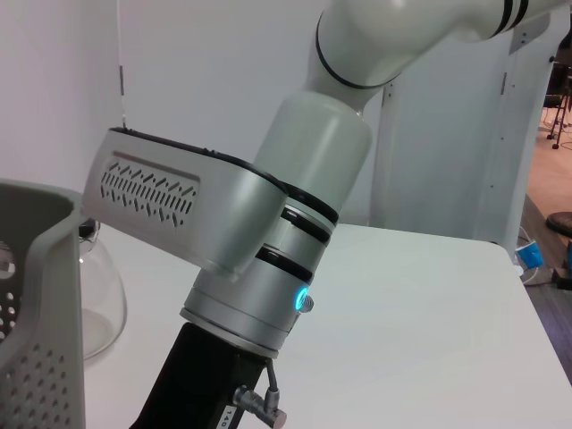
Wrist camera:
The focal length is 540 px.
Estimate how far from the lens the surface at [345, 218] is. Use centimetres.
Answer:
87.2 cm
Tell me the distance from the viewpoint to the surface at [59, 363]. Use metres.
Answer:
0.284 m
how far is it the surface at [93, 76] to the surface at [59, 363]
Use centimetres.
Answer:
54.8 cm
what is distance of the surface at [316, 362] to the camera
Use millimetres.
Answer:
496 mm
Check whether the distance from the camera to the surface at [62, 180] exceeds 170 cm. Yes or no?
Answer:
no
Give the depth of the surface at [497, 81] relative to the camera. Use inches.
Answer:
32.1 in
